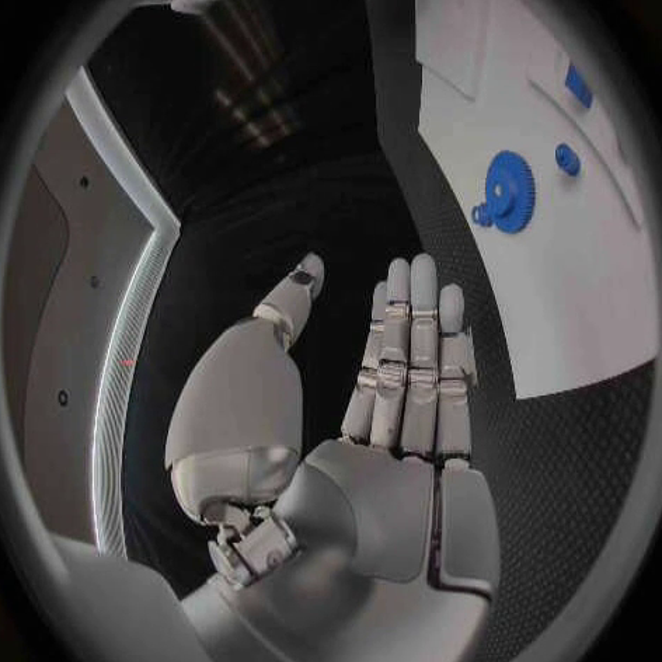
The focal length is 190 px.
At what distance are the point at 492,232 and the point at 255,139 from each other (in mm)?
1432

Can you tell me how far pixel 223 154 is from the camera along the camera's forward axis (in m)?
1.05

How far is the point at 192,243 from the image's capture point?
129.2 centimetres

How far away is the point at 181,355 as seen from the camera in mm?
977

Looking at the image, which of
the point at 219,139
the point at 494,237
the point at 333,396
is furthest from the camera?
the point at 219,139

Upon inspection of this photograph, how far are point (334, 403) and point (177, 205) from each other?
77.92 inches

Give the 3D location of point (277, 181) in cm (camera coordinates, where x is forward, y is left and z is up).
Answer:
(119.1, 38.7, 85.5)

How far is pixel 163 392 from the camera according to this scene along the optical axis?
945 millimetres

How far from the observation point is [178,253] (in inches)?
52.39

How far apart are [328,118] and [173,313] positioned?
1.48m

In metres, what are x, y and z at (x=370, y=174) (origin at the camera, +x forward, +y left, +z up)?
(0.998, -0.237, 0.752)

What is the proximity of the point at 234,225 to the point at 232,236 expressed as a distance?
0.09 meters

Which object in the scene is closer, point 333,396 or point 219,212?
point 333,396

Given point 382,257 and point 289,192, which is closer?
point 382,257

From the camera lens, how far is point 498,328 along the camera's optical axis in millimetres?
179

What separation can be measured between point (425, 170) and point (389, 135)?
0.27 meters

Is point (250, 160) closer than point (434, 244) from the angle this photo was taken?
No

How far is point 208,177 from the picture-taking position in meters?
1.17

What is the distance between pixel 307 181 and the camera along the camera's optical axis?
1105 mm

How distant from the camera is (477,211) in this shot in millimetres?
155

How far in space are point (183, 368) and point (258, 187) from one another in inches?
44.59

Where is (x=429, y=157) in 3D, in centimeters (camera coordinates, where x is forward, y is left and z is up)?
(26.2, -17.4, 24.7)

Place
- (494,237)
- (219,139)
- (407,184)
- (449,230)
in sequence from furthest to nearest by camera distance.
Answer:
(219,139)
(407,184)
(449,230)
(494,237)
